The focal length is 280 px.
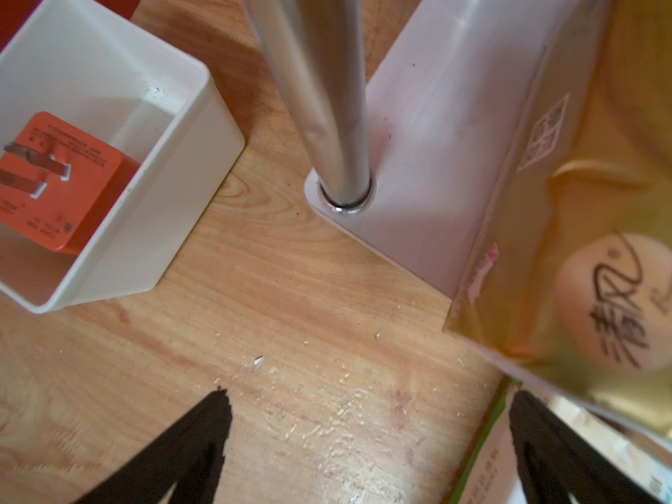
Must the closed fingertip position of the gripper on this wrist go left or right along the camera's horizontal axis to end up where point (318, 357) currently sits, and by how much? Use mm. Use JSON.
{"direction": "left", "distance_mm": 21}

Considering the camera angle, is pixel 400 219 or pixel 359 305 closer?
pixel 400 219

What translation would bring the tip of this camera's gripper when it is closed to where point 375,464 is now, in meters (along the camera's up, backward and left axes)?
(-0.086, -0.096, -0.017)

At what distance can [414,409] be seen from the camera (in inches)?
7.62

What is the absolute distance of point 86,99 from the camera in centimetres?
20.9

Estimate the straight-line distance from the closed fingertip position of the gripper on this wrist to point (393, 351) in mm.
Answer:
110

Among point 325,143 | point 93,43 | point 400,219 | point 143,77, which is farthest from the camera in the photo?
point 143,77

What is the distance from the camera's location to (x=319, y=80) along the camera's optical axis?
2.44 inches

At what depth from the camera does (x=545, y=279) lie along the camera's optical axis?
0.228ft

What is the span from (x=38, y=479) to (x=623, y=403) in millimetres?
326

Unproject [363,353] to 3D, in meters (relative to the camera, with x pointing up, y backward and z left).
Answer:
(-0.067, -0.202, -0.021)

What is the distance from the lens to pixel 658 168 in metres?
0.063

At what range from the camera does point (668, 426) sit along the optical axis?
5.4 cm

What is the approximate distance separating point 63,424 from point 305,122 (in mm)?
270

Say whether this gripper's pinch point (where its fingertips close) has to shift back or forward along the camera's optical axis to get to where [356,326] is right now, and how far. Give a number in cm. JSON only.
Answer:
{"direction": "forward", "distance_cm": 10.9}

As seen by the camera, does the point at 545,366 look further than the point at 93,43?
No

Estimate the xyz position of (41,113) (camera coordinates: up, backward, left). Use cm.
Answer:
(7.3, -17.5, 16.3)

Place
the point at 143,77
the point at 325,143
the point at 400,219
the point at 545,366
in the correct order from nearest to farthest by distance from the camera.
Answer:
the point at 545,366
the point at 325,143
the point at 400,219
the point at 143,77

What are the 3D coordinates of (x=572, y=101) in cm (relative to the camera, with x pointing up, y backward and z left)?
(4.8, -8.6, -8.0)

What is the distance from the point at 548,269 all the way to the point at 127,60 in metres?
0.280

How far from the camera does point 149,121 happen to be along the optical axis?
0.237 meters

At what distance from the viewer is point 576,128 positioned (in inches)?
3.06

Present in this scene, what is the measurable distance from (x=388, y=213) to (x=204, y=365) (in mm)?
167

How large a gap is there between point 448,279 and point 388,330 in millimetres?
78

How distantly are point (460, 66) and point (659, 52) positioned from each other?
0.316 ft

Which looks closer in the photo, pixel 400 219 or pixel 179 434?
pixel 179 434

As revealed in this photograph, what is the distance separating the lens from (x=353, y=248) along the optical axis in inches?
8.37
